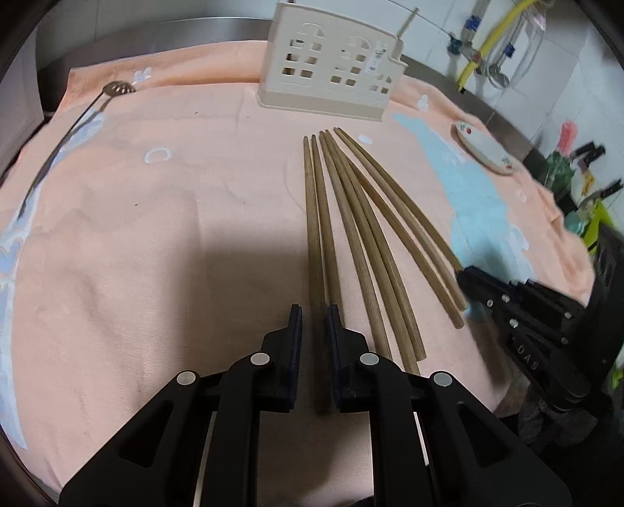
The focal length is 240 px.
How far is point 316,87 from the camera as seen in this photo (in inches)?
9.84

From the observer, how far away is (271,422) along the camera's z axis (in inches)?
3.63

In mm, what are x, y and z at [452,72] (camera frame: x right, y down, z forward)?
(333, -431, 381)

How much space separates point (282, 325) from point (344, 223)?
0.089m

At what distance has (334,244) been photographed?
16.2cm

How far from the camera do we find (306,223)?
0.543 feet

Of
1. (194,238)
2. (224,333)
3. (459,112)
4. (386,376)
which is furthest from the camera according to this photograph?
(459,112)

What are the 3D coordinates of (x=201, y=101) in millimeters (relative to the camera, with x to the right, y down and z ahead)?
(-142, -190, 234)

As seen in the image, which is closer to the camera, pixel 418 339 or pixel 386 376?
pixel 386 376

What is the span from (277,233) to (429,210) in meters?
0.158

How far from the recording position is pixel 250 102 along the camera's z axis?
0.255 m

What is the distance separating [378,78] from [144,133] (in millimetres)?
296

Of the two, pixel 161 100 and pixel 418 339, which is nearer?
pixel 418 339

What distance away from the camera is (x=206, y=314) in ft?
0.372

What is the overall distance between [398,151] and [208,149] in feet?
0.748

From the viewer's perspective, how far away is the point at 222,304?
0.119 metres

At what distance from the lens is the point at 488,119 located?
1.606 ft

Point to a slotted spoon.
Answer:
(116, 89)
